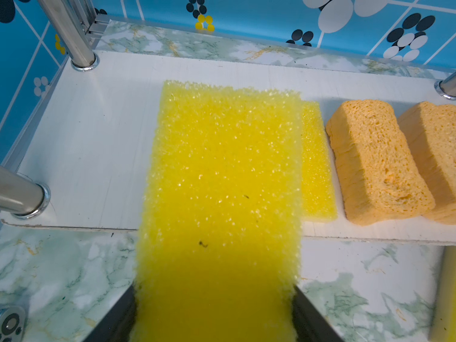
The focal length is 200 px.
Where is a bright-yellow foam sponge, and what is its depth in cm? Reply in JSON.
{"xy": [318, 196], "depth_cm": 17.2}
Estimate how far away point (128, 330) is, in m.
0.076
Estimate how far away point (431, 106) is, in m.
0.207
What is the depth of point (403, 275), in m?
0.232
